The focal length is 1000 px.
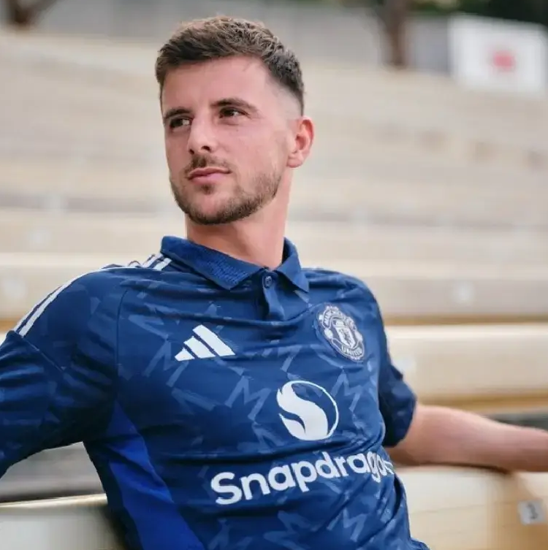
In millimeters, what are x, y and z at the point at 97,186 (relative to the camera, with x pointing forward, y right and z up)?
(3233, -573, 287)

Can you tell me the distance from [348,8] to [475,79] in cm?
457

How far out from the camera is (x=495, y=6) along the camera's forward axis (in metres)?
14.4

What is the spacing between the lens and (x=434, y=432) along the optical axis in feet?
4.32

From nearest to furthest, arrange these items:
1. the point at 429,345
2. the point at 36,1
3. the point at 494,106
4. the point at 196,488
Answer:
the point at 196,488 < the point at 429,345 < the point at 494,106 < the point at 36,1

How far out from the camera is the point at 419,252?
288 cm

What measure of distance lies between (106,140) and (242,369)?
3183mm

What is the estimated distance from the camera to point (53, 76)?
210 inches

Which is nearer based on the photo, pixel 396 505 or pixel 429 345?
pixel 396 505

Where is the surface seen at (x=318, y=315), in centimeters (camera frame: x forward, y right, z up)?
(112, 5, -4)

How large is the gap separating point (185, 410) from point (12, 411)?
0.16 metres

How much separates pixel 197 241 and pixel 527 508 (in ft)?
2.13

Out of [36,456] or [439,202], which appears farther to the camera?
[439,202]

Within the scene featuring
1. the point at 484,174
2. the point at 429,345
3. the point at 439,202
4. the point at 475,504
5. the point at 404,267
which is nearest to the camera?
the point at 475,504

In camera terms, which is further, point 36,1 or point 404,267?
point 36,1

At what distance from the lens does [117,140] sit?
4.09 metres

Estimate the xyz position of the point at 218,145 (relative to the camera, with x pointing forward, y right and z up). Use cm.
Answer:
(108, -6, 14)

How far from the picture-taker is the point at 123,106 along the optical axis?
4797 mm

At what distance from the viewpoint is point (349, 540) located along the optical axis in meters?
0.96

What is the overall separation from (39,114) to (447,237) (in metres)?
2.01

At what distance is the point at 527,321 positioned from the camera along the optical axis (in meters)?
2.54

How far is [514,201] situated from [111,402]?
125 inches

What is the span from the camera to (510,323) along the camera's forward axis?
2514mm
